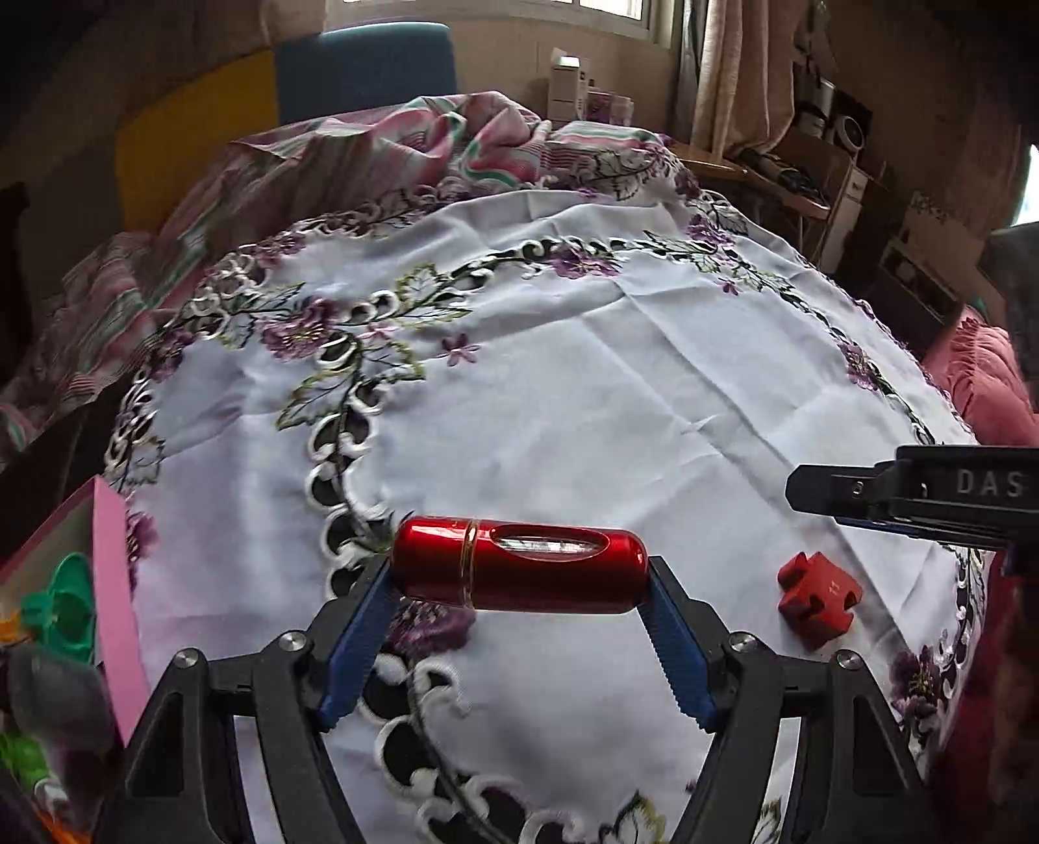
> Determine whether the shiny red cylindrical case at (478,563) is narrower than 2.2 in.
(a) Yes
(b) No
(a)
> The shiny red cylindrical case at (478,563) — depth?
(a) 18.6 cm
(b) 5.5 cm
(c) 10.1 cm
(c)
